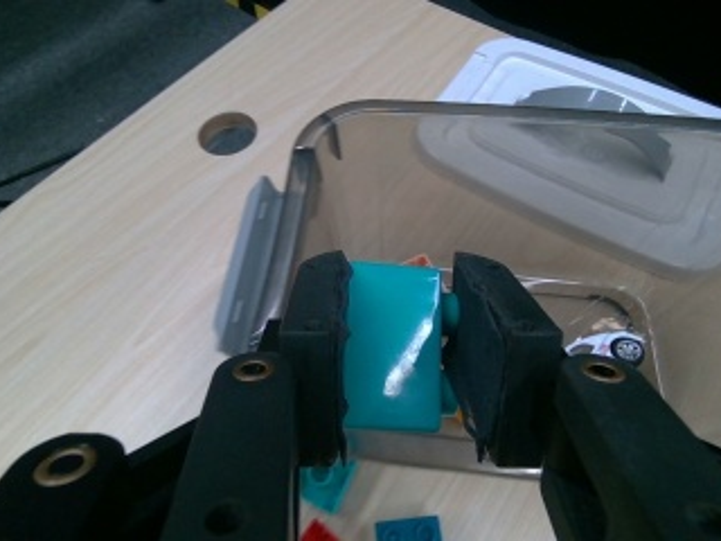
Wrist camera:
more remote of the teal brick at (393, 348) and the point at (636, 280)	The point at (636, 280).
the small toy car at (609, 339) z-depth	27 centimetres.
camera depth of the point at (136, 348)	32 centimetres.
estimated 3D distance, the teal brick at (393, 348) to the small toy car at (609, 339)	21 centimetres.
